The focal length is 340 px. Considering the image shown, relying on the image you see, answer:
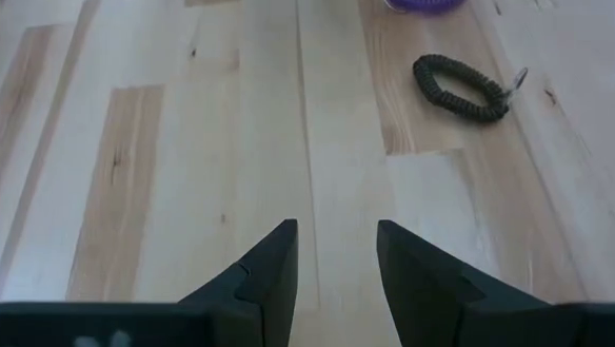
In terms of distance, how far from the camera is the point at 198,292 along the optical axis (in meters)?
0.063

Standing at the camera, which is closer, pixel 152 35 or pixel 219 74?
pixel 219 74

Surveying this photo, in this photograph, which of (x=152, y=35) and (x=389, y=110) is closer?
(x=389, y=110)

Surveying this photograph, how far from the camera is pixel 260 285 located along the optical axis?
0.213 ft

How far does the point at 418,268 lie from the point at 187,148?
0.168 meters

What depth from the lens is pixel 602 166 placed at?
178mm

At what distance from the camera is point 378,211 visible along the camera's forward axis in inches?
7.06

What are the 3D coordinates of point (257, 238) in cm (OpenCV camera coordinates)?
(-2.6, 3.4, 17.9)

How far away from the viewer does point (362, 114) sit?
0.676 ft

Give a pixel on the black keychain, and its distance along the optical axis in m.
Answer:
(460,87), 0.209 m

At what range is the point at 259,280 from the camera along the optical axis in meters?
0.067

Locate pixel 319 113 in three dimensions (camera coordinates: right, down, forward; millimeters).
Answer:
(7, -36, 209)

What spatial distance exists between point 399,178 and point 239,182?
0.089 m

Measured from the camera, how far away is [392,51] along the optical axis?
225 mm

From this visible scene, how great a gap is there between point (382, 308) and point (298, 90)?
136 mm

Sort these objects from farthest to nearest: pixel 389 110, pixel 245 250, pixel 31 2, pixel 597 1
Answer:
pixel 31 2 > pixel 597 1 > pixel 389 110 > pixel 245 250

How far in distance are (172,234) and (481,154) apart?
0.571ft

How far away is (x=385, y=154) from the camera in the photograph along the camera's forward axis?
19.3cm
